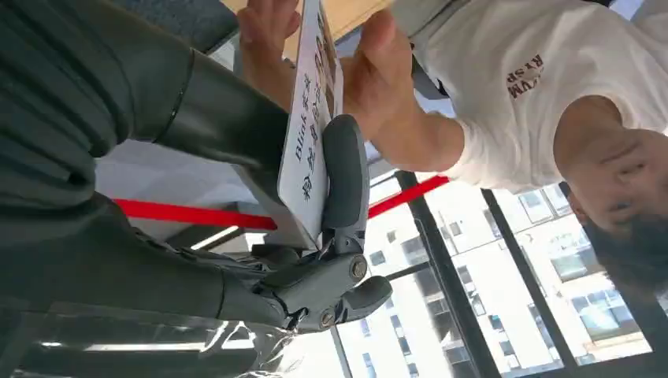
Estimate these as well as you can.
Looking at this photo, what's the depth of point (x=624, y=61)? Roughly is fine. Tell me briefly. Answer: Point (x=624, y=61) lies at roughly 62 cm from the camera.
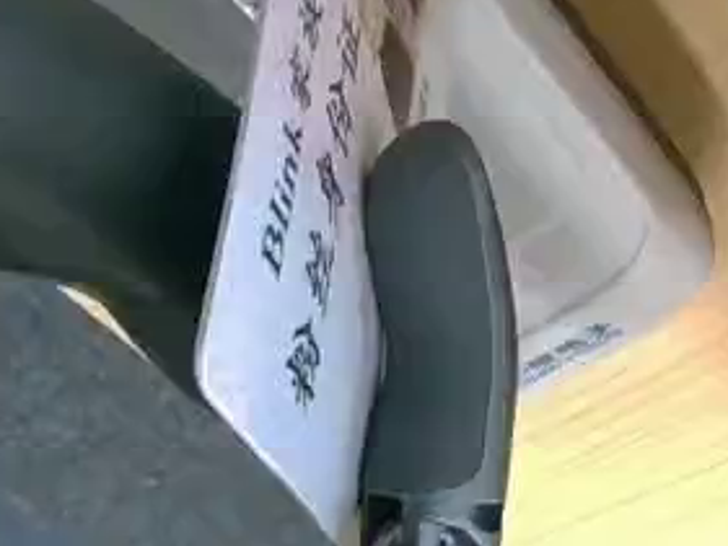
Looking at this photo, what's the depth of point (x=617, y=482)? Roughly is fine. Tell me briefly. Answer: Point (x=617, y=482) lies at roughly 28 cm from the camera.
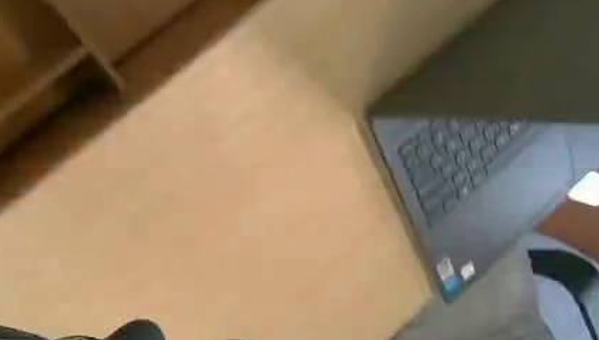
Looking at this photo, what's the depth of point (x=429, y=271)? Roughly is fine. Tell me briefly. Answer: Point (x=429, y=271) lies at roughly 67 cm from the camera.
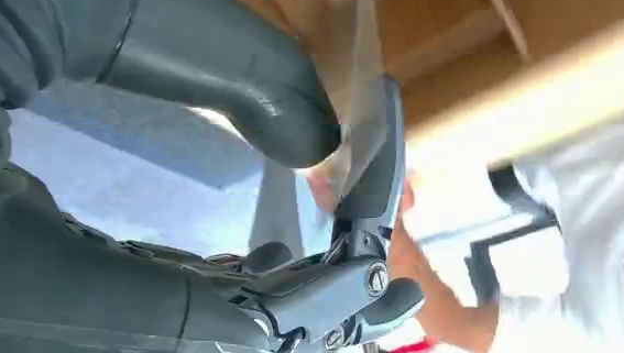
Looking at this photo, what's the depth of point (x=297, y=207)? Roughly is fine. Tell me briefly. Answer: Point (x=297, y=207) lies at roughly 160 cm from the camera.
